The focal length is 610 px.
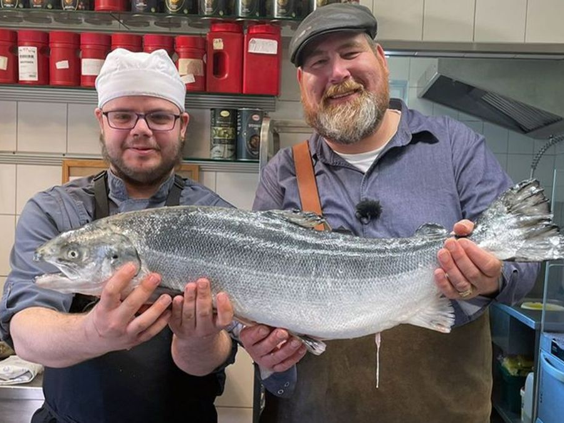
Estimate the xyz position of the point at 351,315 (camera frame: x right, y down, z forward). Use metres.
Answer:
(0.15, 0.23, 1.37)

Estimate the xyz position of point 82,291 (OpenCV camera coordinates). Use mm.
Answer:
(-427, 170, 1306)

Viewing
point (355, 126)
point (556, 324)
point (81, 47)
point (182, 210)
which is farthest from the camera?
point (556, 324)

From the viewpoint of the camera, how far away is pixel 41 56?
9.66 ft

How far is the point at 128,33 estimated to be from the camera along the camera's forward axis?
298 cm

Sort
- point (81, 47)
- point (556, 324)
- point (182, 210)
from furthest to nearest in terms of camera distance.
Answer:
1. point (556, 324)
2. point (81, 47)
3. point (182, 210)

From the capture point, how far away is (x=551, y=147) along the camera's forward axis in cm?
365

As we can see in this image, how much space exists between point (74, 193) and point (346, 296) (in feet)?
3.04

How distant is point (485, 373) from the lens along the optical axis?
1.79 m

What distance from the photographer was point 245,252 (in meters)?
1.33

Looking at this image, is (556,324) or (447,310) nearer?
(447,310)

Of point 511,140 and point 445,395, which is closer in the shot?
point 445,395

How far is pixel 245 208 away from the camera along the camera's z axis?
320 centimetres

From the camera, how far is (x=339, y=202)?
5.79ft

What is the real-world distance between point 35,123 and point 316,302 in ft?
7.85

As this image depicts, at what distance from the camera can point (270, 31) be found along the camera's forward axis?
2843 millimetres

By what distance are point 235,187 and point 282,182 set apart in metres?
1.36

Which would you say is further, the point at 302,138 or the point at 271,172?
the point at 302,138

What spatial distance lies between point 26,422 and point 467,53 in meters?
2.64

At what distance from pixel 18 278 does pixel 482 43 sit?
2.36 metres

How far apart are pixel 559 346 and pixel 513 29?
1.70 meters

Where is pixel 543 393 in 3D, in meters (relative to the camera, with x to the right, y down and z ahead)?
(1.51, 1.05, 3.57)

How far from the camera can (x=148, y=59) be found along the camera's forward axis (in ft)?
5.90
